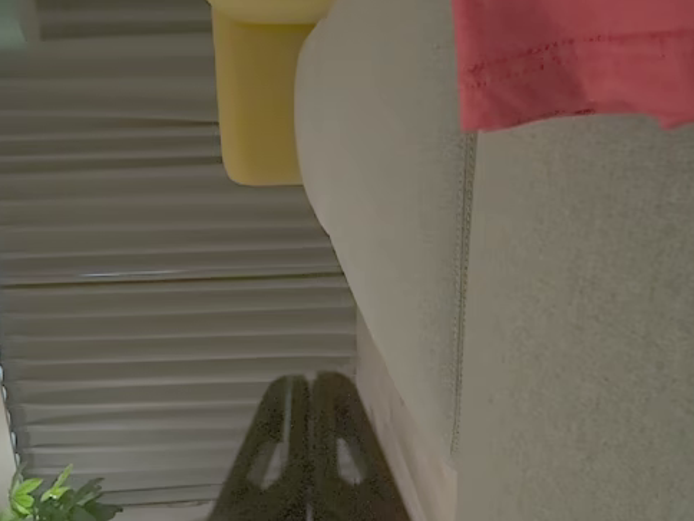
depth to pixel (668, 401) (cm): 20.0
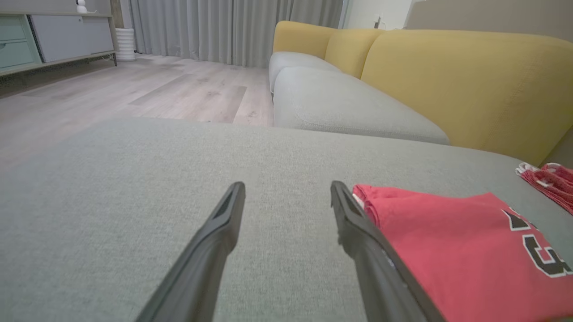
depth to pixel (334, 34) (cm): 234.1
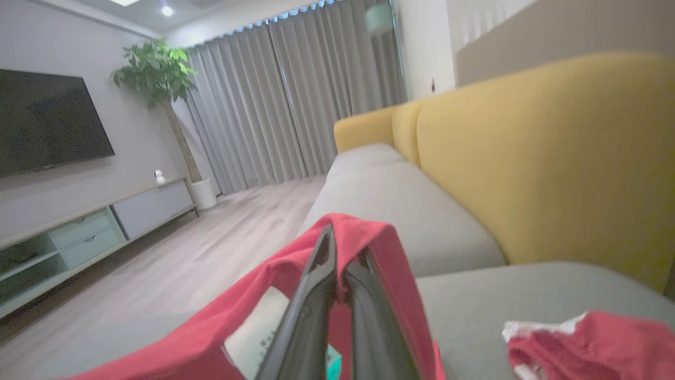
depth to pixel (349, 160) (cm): 203.3
